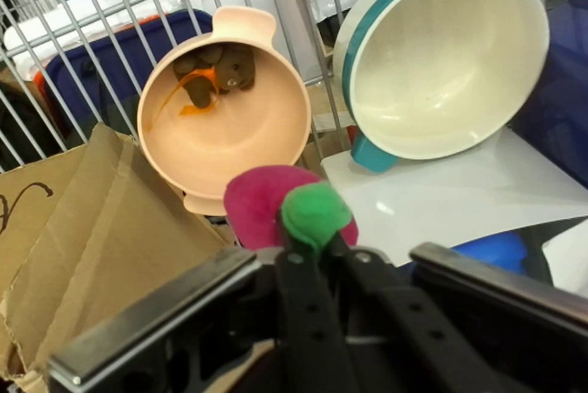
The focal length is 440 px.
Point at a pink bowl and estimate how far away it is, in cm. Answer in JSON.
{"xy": [237, 140], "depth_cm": 35.6}
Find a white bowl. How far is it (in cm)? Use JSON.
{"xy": [448, 62], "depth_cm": 33.4}
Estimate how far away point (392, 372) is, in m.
0.087
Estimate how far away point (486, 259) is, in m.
0.264
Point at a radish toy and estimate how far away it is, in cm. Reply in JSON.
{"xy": [269, 204], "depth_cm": 17.8}
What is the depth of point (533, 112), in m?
0.310
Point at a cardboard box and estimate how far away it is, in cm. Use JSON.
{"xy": [103, 255], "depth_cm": 26.4}
